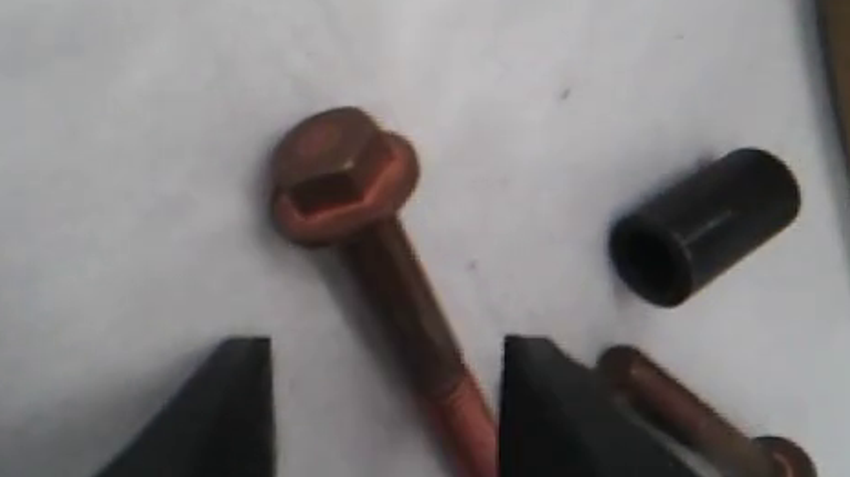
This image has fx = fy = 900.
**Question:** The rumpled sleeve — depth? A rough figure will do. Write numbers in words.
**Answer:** Rumpled sleeve not visible

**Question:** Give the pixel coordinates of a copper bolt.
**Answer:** (373, 214)

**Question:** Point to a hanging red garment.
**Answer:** Not in the image

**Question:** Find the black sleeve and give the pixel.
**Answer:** (704, 225)

